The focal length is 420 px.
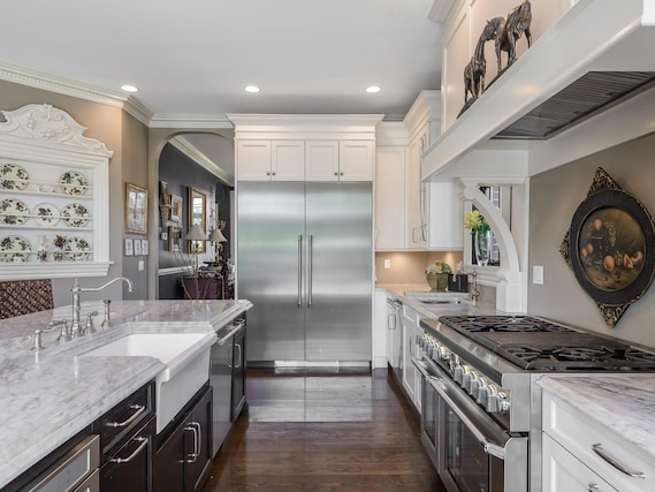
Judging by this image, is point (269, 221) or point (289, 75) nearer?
point (289, 75)

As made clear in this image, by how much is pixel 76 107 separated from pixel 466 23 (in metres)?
3.59

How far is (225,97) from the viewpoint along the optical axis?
167 inches

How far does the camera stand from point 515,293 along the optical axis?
262cm

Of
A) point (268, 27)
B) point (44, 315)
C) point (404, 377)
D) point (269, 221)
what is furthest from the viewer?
point (269, 221)

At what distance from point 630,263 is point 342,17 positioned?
2.23 meters

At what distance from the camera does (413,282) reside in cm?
491

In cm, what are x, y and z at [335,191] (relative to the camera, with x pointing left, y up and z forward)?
(-9, 57, 444)

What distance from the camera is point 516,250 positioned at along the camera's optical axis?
2.63 metres

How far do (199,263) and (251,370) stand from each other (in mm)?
3633

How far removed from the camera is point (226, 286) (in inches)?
271

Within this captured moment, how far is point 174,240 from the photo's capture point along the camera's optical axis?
612 cm

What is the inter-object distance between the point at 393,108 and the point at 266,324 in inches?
106

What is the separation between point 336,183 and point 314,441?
8.37ft

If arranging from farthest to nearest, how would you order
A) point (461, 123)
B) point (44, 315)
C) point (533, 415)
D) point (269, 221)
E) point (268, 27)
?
point (269, 221), point (268, 27), point (44, 315), point (461, 123), point (533, 415)

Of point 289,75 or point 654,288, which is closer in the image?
point 654,288

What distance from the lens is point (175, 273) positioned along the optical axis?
20.1ft

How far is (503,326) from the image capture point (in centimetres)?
204

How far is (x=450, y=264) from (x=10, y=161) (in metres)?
4.24

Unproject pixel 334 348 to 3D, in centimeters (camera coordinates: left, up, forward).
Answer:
(-7, -108, 447)

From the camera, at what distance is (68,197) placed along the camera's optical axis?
159 inches

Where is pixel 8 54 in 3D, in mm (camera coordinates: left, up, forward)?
(2555, 1532, 3412)

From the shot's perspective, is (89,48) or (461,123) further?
(89,48)
